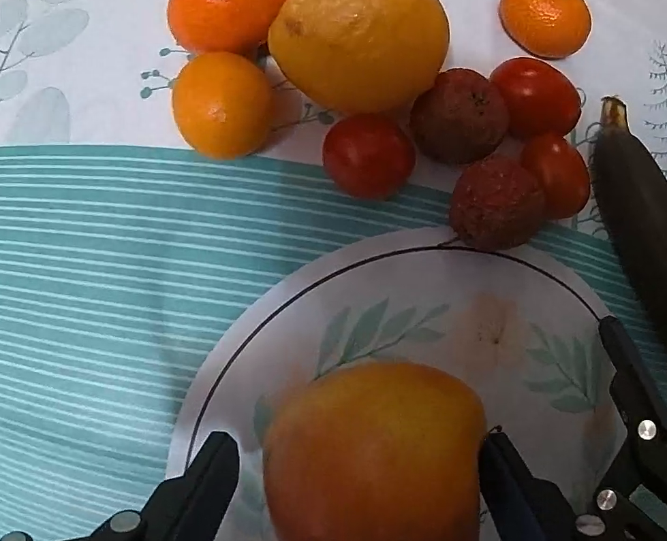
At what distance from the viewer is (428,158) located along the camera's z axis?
0.142 m

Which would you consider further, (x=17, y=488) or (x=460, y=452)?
(x=17, y=488)

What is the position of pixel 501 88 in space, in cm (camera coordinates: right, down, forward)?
(5.6, -6.5, 12.7)

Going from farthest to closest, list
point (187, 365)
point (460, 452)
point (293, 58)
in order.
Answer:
point (187, 365)
point (293, 58)
point (460, 452)

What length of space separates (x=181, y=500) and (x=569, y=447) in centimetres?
14.5

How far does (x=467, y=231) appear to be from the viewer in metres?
0.127

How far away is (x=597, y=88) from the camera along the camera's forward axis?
156mm

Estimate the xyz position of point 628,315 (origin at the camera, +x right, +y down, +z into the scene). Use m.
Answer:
(0.126, 0.015, 0.147)

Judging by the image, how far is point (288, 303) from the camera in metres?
0.132

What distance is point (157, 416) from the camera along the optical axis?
0.408 ft

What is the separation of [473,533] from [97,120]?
0.578 feet

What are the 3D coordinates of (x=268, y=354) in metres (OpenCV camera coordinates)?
(-0.021, 0.026, 0.130)

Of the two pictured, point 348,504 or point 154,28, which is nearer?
point 348,504

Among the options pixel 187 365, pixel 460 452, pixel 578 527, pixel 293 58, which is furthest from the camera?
pixel 187 365

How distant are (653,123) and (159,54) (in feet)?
0.743

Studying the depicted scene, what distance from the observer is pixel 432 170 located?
0.142 meters

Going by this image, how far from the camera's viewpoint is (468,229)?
0.414 feet

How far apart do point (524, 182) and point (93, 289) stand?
14.3cm

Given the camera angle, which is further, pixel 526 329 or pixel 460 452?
pixel 526 329

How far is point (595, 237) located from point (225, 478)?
16.0 cm

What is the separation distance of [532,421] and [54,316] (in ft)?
0.587

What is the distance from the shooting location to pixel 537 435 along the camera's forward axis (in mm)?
137

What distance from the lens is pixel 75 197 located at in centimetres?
12.8
